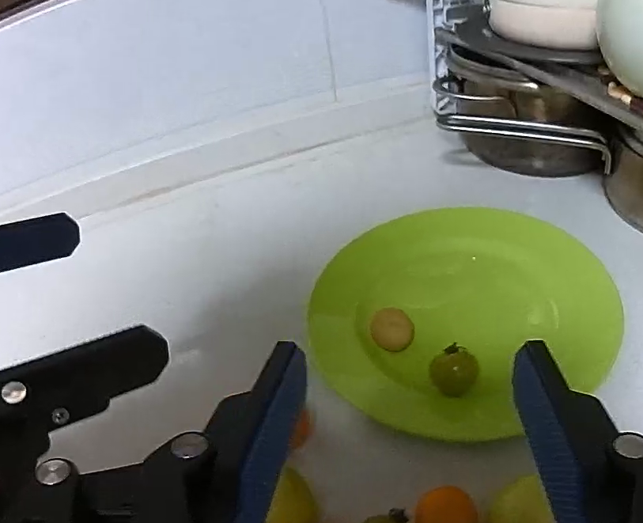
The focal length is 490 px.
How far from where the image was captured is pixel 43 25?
1.385ft

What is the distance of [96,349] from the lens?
0.119 m

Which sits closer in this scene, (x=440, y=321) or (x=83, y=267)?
(x=440, y=321)

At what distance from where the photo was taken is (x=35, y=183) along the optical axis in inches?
20.50

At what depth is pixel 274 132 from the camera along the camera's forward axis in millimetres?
560

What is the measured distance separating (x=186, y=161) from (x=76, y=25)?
0.677 ft

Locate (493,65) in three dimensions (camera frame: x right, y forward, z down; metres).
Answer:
(0.161, 0.421, -0.189)

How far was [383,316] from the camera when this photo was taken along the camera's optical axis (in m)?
0.317

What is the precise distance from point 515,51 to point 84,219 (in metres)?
0.511

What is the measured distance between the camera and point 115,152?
0.532 m

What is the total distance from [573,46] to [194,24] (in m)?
0.389

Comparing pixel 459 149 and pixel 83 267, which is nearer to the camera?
pixel 83 267

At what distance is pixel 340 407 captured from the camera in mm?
302

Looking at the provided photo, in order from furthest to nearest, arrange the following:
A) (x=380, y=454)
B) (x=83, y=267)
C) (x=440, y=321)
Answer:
(x=83, y=267)
(x=440, y=321)
(x=380, y=454)

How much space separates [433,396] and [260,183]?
33.3cm

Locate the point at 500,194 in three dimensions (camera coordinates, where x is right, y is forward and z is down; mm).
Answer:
(174, 451, -65)

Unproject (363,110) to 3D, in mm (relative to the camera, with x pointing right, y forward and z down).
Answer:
(48, 574, -184)

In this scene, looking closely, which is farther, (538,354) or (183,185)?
(183,185)

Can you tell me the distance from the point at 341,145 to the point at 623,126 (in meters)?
0.327

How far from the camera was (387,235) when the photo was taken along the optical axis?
1.311 feet

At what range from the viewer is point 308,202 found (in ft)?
1.617

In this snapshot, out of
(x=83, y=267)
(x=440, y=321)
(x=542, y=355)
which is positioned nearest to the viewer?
(x=542, y=355)

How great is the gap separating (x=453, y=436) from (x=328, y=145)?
1.365 feet
